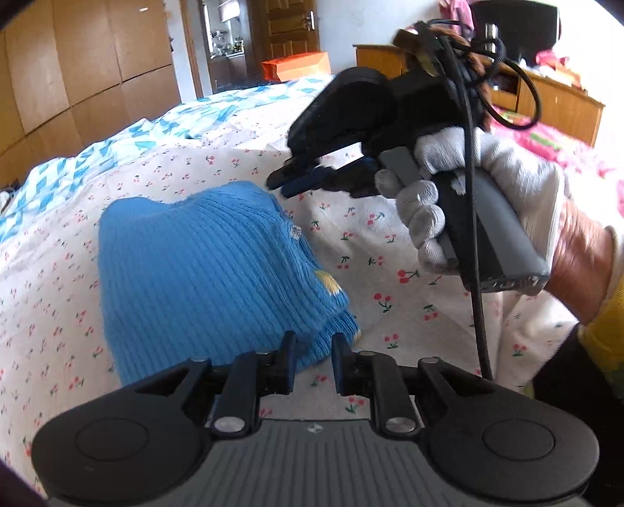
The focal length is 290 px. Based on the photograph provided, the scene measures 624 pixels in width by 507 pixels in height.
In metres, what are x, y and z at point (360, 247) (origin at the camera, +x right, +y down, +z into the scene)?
(0.043, -0.022, 0.262)

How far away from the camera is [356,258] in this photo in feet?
0.839

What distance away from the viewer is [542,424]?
0.155 ft

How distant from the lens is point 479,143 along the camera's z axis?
11.8 centimetres

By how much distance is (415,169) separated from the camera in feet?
0.518

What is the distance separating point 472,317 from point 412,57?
17.6cm

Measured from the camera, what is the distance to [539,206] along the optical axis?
101 mm

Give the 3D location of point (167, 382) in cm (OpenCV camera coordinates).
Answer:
(-4.6, 3.5, 7.9)

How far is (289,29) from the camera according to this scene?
202.6 cm

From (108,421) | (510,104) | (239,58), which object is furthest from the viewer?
(239,58)

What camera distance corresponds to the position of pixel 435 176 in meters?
0.140

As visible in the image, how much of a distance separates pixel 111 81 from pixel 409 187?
234.4 cm

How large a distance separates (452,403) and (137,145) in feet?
2.586

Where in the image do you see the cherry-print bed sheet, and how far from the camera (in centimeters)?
(390, 253), 24.4 centimeters

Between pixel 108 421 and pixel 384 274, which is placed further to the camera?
pixel 384 274

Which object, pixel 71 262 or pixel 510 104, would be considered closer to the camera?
pixel 71 262

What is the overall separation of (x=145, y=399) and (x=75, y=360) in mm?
208

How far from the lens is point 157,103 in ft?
5.646
